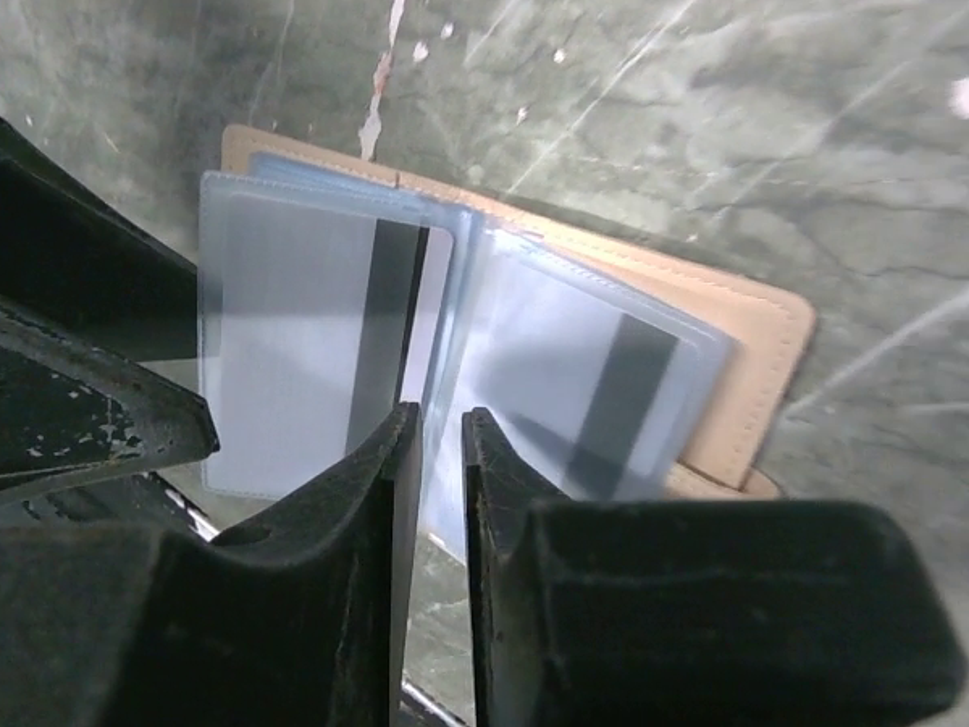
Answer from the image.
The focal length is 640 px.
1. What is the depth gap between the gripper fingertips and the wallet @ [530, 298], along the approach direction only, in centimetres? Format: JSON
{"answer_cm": 1.8}
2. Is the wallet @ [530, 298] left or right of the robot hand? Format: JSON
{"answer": "right"}
